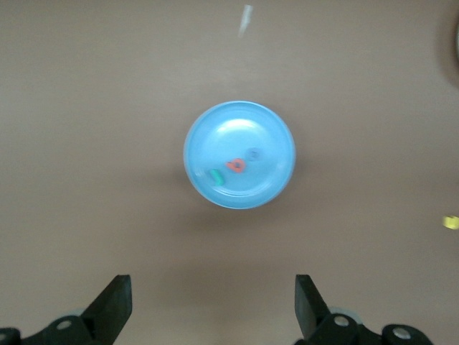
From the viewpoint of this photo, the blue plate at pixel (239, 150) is 522 millimeters away.
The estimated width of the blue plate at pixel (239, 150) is 200 millimeters.
